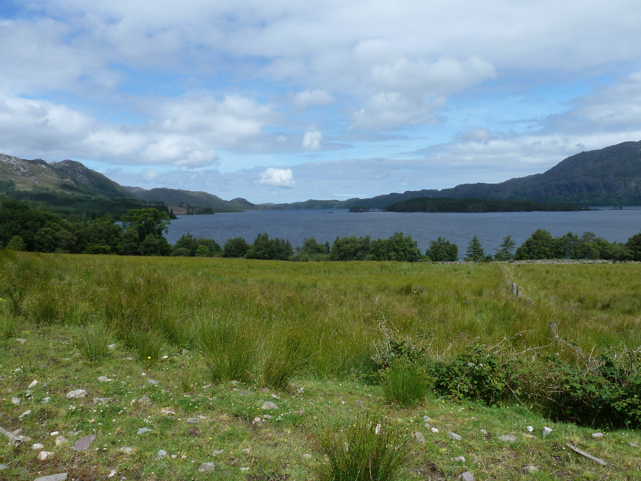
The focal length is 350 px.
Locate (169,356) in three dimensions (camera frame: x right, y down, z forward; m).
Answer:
(-2.24, 1.72, 5.02)

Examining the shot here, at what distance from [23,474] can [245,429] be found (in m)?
1.65

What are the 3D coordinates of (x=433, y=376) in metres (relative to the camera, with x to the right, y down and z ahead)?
(1.50, 1.81, 4.68)

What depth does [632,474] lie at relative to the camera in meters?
2.86

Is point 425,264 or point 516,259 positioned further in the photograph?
point 516,259

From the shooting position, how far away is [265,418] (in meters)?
3.47

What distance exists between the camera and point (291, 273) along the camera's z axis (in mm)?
19895

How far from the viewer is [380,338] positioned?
601cm

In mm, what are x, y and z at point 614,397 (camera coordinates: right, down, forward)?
(3059, 1647, 3752)

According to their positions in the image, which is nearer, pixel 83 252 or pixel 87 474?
pixel 87 474

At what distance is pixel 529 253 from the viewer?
75.6m

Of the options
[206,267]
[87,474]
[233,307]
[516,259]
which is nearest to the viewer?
[87,474]

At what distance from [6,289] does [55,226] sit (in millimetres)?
76147

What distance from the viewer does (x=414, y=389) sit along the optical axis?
13.9 ft

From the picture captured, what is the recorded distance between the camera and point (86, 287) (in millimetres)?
8112

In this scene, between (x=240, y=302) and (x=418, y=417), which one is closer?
(x=418, y=417)

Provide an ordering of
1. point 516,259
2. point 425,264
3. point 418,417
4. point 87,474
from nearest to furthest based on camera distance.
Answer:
point 87,474, point 418,417, point 425,264, point 516,259

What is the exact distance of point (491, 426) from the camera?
3648 mm

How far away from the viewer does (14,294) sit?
253 inches

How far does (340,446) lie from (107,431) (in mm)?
2068

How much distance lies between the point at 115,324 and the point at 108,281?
13.7ft

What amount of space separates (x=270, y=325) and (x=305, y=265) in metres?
19.4

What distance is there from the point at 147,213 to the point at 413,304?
74.6m
